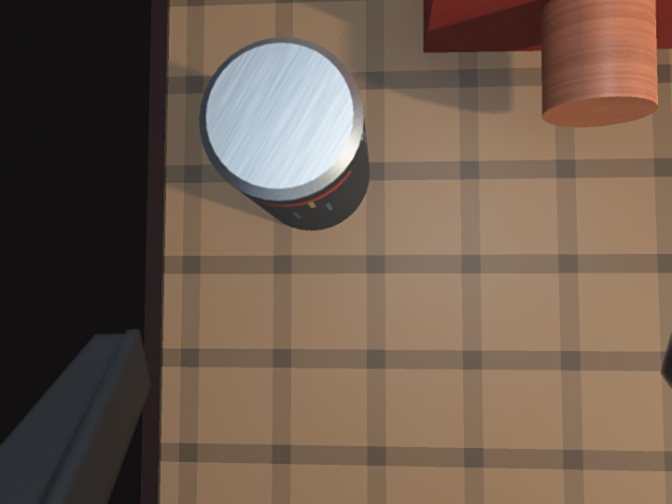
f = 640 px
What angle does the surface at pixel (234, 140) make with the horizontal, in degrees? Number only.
0
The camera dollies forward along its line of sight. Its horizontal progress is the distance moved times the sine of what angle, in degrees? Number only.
6
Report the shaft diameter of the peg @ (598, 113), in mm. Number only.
52
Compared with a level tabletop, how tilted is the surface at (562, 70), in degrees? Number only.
54
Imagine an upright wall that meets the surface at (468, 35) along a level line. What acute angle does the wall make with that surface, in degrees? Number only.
0
